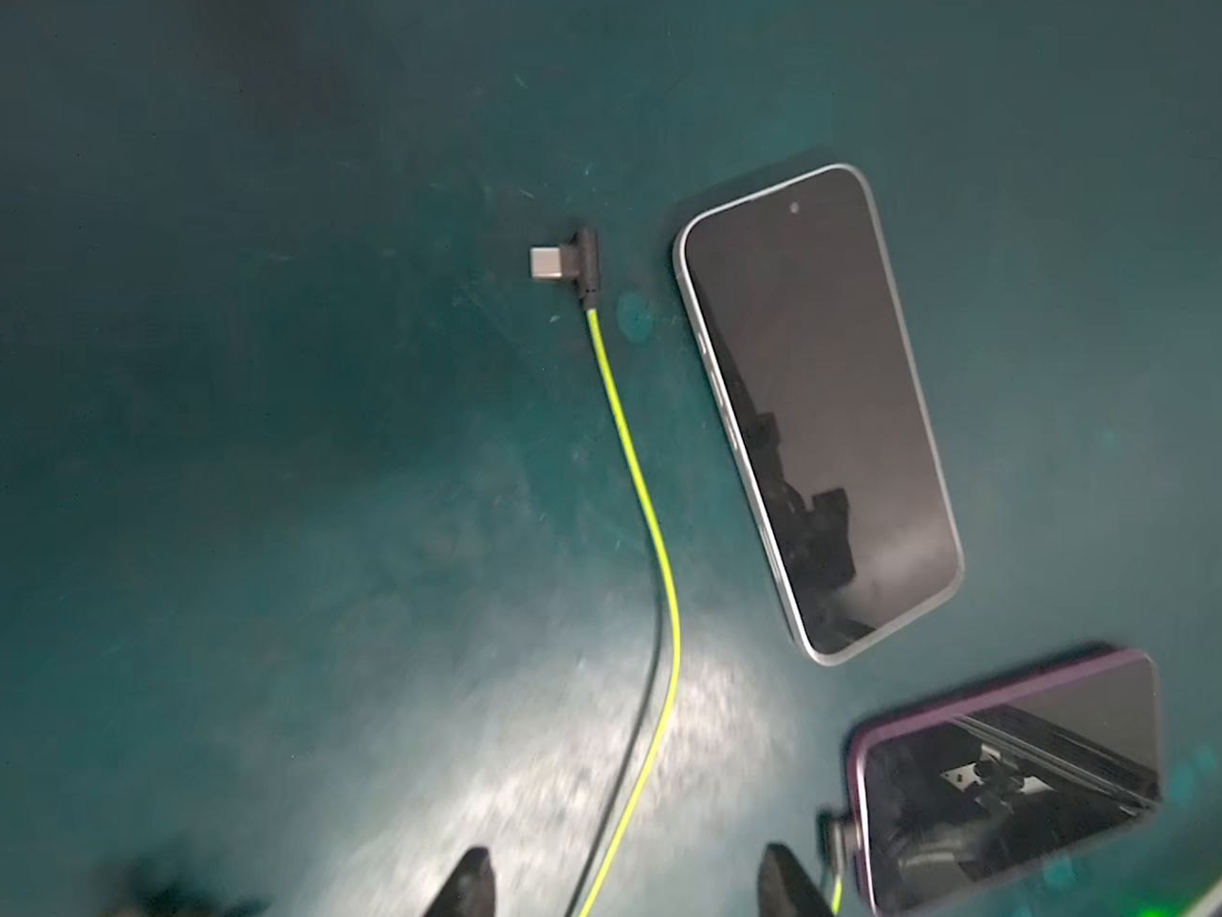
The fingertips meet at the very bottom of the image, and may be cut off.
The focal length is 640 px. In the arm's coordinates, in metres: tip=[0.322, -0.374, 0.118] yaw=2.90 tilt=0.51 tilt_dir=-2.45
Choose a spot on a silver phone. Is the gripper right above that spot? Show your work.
Silver phone: pixel (816, 413)
Spot straight below the gripper: (517, 681)
Gap right in the picture ≈ 0.099 m
Gap up in the picture ≈ 0.078 m
Picture right, in the arm's axes = (cos(yaw), sin(yaw)) = (cos(2.90), sin(2.90)) = (-0.971, 0.239)
Picture up, in the arm's axes = (-sin(yaw), cos(yaw)) = (-0.239, -0.971)
Move = gap right * picture right + gap up * picture up = 0.099 * (-0.971, 0.239) + 0.078 * (-0.239, -0.971) = (-0.115, -0.052) m
Goal = tip + move = (0.322, -0.374) + (-0.115, -0.052) = (0.207, -0.426) m
Length of the move = sqrt((-0.115)^2 + (-0.052)^2) = 0.126 m
Lined up (within 0.02 m)? 0.126 >= 0.02, so no
